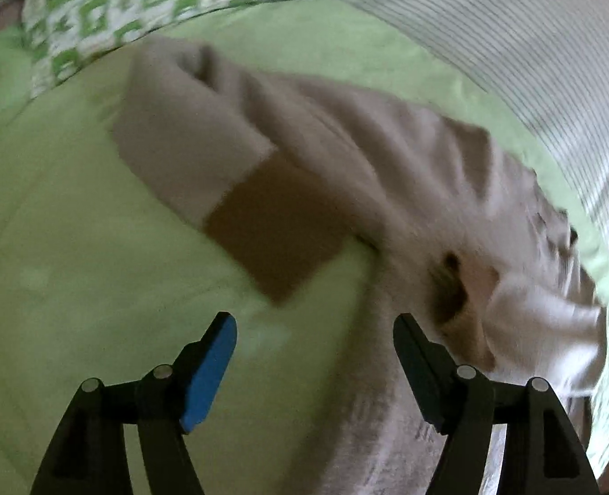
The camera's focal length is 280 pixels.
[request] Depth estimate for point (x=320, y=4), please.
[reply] 0.22 m
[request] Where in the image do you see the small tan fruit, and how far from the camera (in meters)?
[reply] No small tan fruit in this image
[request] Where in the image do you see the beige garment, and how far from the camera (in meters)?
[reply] (x=365, y=154), 0.18 m
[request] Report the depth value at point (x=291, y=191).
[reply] 0.15 m
